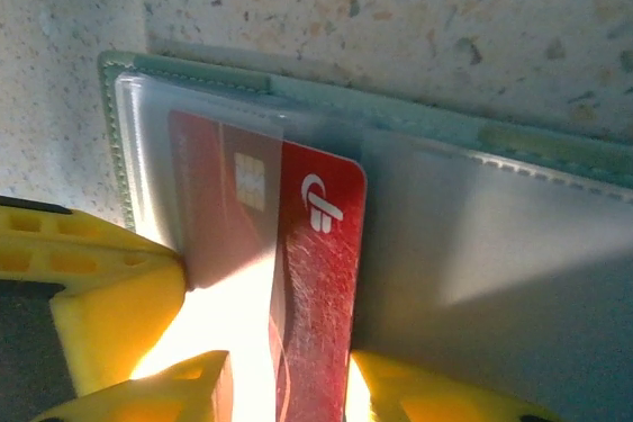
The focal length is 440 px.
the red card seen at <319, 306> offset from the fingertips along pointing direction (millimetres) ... 7
